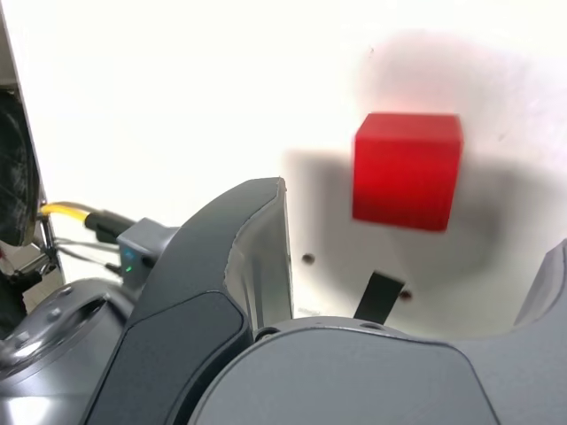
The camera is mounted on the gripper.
**Question:** The red cube less wide than 1.6 cm?
**Answer:** no

